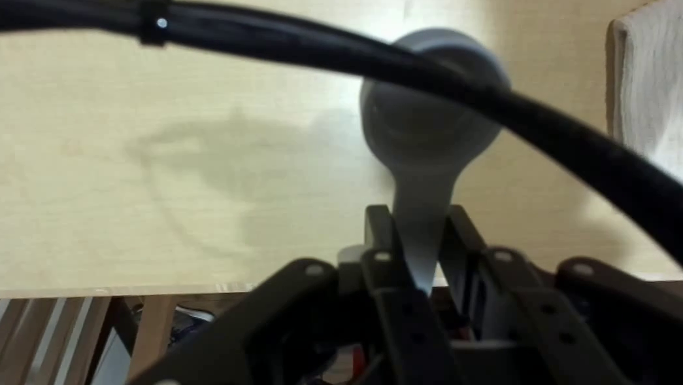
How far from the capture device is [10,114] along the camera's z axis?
355mm

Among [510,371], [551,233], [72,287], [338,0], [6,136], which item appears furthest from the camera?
[72,287]

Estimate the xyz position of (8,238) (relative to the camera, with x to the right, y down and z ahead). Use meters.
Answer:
(-0.312, 0.043, 0.443)

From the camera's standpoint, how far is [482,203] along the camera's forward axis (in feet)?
1.400

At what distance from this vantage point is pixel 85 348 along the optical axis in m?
0.696

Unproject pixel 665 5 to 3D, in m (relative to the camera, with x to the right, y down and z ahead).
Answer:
(0.200, -0.115, 0.301)

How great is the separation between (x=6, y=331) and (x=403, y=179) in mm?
814

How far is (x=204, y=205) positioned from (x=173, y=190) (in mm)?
29

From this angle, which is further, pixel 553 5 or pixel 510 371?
pixel 553 5

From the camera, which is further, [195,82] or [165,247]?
[165,247]

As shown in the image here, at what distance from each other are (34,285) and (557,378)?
21.48 inches

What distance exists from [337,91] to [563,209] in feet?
0.775

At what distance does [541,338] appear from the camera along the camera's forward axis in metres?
0.092

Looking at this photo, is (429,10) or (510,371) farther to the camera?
(429,10)

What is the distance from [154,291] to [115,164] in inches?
6.65

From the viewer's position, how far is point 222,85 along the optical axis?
1.125 feet

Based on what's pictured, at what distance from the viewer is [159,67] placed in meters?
0.333

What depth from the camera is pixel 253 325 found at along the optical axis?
0.100 metres

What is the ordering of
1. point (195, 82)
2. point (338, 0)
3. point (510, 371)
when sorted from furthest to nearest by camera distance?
point (195, 82) > point (338, 0) > point (510, 371)

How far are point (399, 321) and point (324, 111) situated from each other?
279 mm

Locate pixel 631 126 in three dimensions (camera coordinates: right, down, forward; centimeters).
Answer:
(21.0, -4.8, 35.2)

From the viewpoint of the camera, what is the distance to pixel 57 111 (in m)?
0.354

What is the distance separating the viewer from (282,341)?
0.107 m
